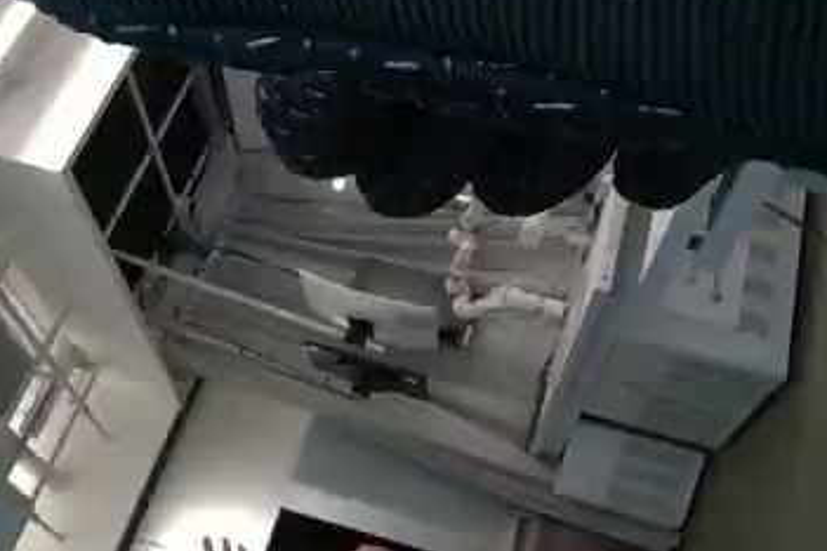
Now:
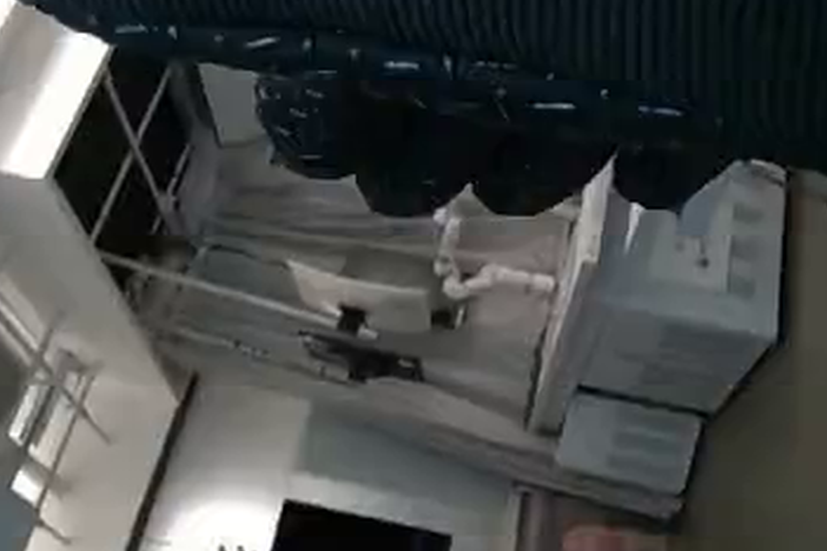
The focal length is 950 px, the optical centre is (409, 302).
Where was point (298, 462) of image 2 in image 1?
[295, 472]
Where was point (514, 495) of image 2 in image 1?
[511, 520]
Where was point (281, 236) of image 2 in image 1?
[294, 245]
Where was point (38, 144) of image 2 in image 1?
[58, 139]
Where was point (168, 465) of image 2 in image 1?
[166, 466]
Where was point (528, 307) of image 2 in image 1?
[537, 331]
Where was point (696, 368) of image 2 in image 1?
[702, 403]
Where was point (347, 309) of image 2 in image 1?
[355, 322]
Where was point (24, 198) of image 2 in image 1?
[40, 191]
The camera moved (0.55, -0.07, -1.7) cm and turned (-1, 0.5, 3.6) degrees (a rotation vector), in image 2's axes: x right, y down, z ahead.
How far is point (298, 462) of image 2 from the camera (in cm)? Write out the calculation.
Same point in image 1: (295, 472)
Lens distortion: small
With the camera's turn undone = (295, 472) rotated by (1, -0.5, -3.6) degrees = (297, 462)
Disparity in x = 297 - 298 = -1 px, too small to triangulate
Depth by eye ~ 480.7 cm
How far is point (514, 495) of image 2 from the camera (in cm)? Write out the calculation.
Same point in image 1: (511, 520)
Lens distortion: small
With the camera's turn undone = (511, 520) rotated by (1, -0.5, -3.6) degrees = (515, 496)
Disparity in x = 515 - 514 = 1 px, too small to triangulate
Depth by eye ~ 471.1 cm
